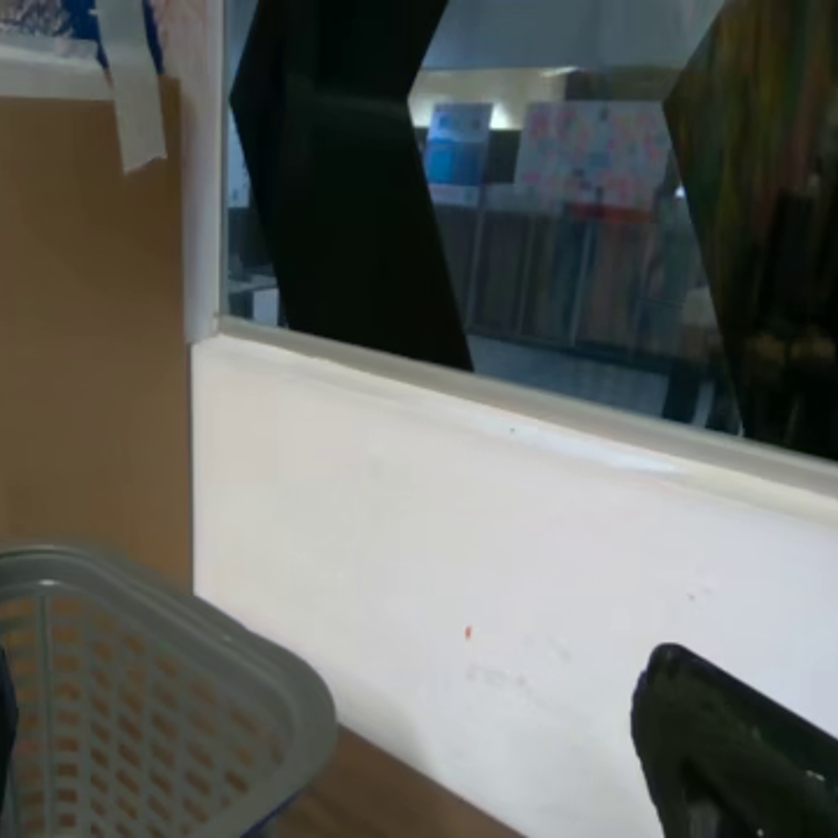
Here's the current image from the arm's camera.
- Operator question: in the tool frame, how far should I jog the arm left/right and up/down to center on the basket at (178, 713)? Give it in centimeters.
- It's 8.9 centimeters left and 30.1 centimeters down.
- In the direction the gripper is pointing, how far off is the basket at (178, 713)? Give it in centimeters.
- About 27.3 centimeters, forward only.
